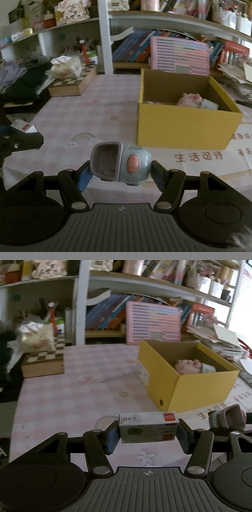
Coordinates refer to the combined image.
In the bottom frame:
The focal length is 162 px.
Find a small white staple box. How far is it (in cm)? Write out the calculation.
Position in the image: (149, 427)
Opposite edges: (119, 428), (177, 426)
Apparent span = √((177 − 119)² + (428 − 426)²) = 58 px
Physical span ≈ 4.5 cm
Depth = focal length × physical span ÷ apparent span = 162 × 4.5 ÷ 58 = 12.6 cm
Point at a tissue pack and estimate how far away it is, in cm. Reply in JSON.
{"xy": [35, 338], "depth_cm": 40.6}
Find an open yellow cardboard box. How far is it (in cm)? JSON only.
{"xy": [200, 386], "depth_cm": 38.1}
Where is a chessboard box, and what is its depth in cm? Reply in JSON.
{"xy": [43, 365], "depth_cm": 40.8}
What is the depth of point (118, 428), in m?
0.119
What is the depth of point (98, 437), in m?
0.095
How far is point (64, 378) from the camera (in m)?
0.442
